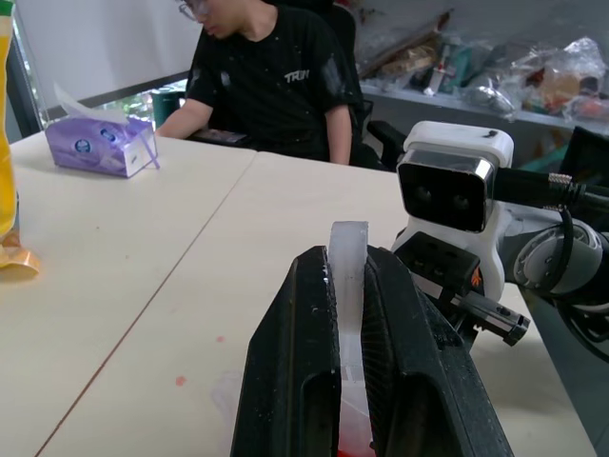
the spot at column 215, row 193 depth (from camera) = 526mm
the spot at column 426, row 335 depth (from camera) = 64mm
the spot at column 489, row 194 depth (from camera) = 159mm
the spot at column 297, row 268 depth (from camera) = 84mm
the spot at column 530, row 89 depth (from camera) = 1308mm
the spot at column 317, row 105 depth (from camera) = 1034mm
